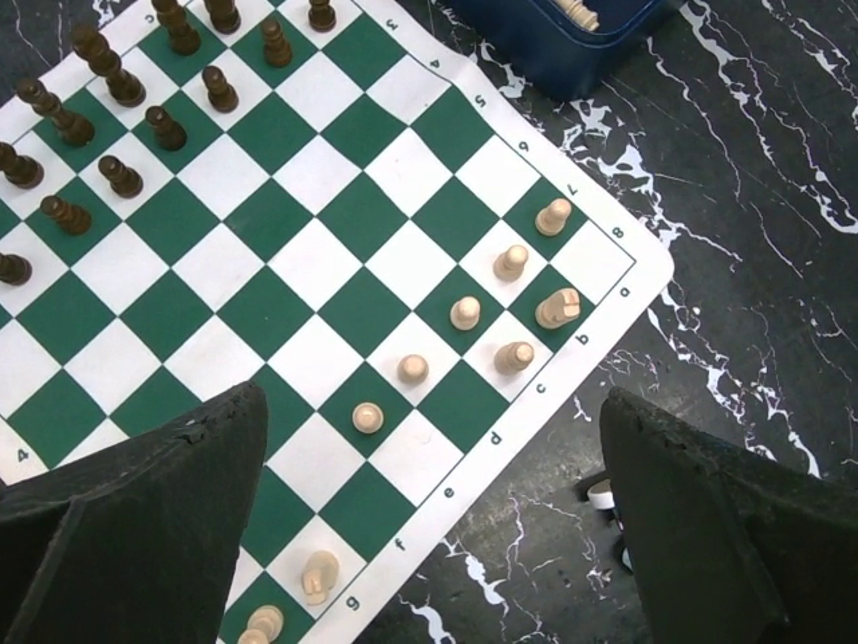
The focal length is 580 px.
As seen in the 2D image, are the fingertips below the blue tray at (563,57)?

yes

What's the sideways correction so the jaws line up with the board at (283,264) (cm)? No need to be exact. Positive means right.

-8

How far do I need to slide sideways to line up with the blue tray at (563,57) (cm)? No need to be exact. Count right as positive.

+7

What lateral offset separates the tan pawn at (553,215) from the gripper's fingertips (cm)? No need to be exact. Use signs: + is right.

+6

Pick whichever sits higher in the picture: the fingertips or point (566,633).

the fingertips

